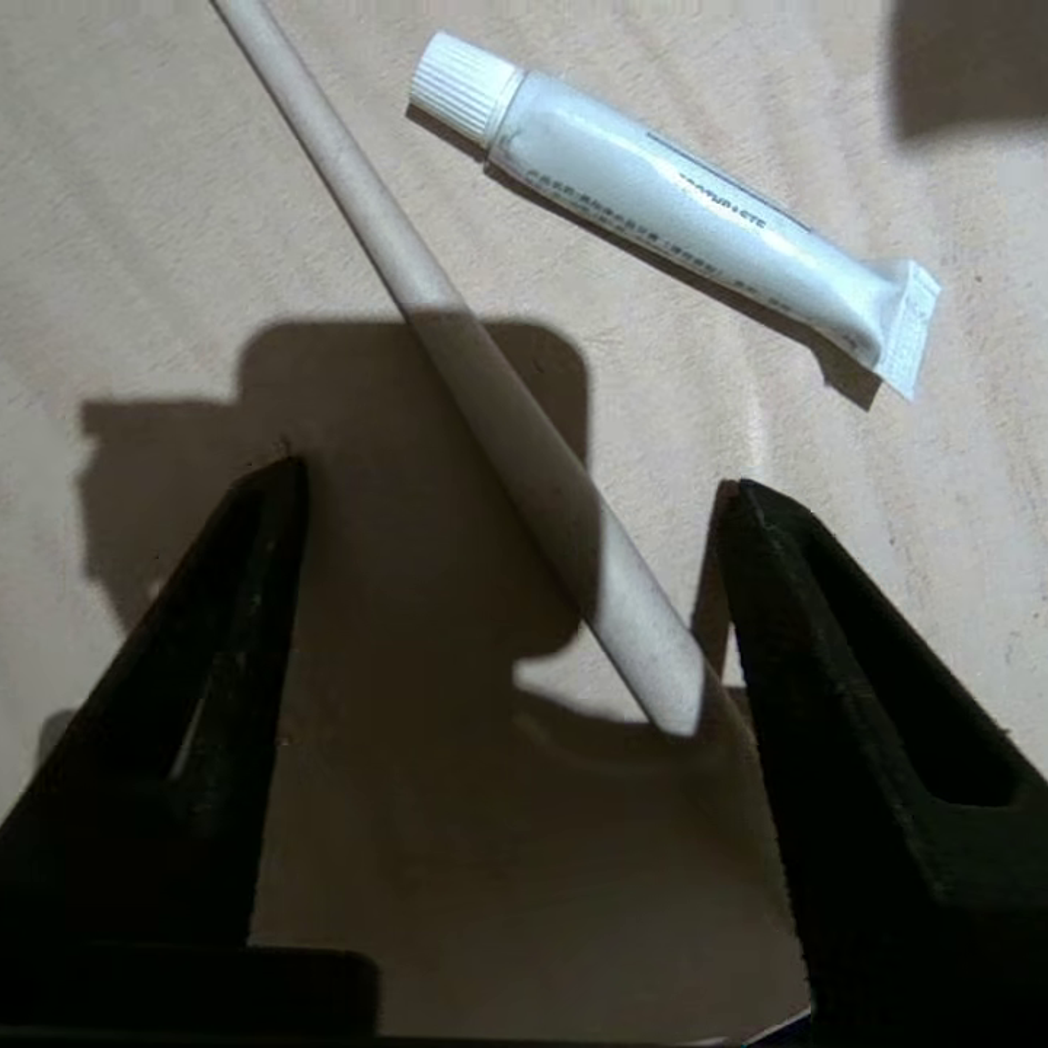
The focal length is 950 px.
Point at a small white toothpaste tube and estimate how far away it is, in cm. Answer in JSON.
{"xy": [577, 150], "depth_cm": 10.5}
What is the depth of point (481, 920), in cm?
10.3
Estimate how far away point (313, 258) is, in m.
0.12
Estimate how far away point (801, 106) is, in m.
0.12
